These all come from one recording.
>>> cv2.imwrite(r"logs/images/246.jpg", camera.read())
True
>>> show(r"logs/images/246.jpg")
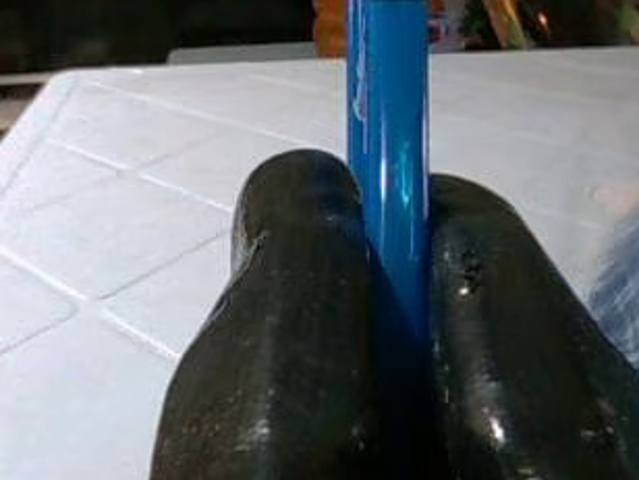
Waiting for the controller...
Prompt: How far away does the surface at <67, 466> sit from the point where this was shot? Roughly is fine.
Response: 282 mm.

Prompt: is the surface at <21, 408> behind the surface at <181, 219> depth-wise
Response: No.

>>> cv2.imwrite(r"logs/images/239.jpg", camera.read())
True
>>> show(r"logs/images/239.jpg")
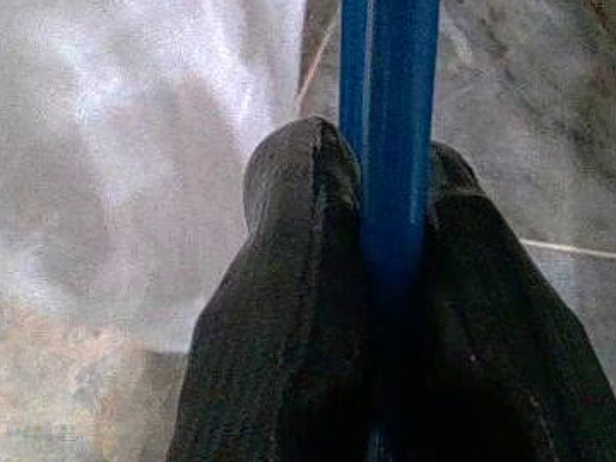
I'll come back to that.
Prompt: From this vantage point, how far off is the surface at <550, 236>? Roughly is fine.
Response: 725 mm.

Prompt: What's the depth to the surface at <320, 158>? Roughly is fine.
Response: 78 mm.

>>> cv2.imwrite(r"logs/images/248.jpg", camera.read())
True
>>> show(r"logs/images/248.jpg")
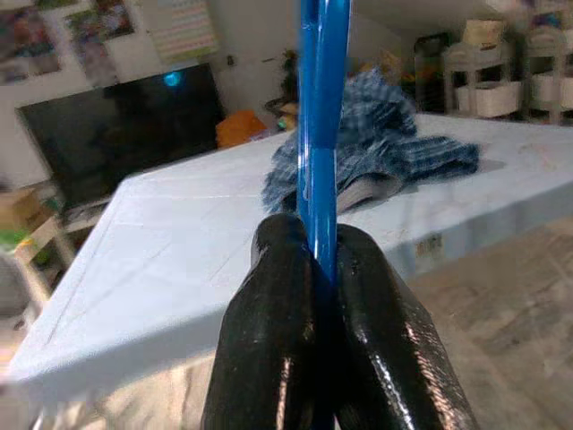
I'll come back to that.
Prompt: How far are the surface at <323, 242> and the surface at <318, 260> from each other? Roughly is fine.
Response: 4 mm.

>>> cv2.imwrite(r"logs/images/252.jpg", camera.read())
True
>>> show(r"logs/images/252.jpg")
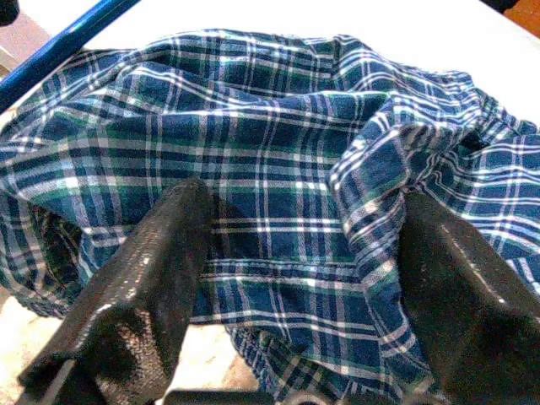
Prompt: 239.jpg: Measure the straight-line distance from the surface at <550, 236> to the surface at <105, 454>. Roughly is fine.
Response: 499 mm.

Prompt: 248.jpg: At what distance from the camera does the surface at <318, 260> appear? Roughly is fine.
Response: 74 mm.

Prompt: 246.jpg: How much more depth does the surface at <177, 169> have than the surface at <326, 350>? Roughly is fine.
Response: 488 mm.

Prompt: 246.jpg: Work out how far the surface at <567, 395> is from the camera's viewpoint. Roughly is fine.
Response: 62 mm.

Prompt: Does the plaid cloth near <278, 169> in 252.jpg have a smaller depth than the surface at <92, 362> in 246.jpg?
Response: Yes.

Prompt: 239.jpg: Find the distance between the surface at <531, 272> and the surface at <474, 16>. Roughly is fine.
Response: 767 mm.

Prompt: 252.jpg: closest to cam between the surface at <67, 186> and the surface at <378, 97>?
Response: The surface at <67, 186>.

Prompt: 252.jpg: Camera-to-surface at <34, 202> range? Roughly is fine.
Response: 93 mm.

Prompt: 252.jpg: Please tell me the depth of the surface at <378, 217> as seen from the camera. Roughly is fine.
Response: 85 mm.

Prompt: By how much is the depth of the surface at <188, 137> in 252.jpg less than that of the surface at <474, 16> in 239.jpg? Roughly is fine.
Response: 670 mm.

